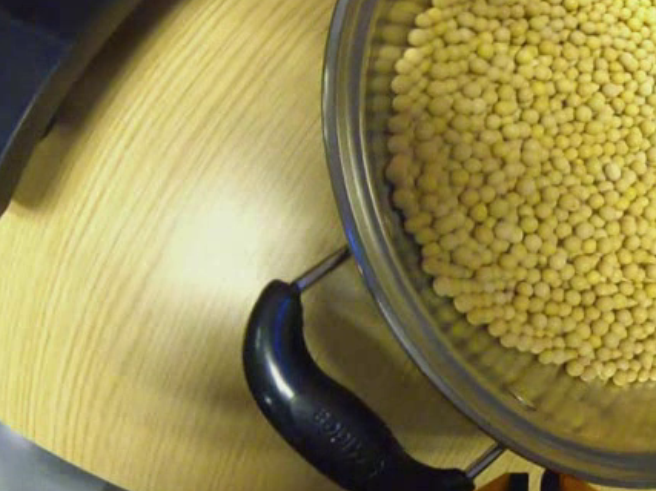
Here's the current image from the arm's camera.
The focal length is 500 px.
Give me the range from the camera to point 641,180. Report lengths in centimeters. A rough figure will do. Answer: Roughly 16 centimeters.
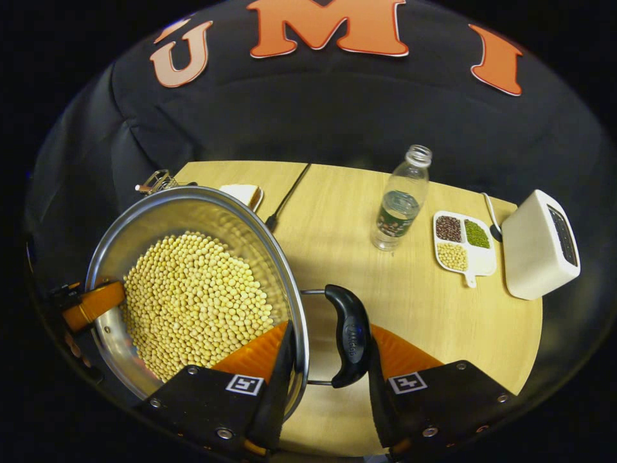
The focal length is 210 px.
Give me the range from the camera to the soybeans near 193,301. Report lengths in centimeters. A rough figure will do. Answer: Roughly 19 centimeters.
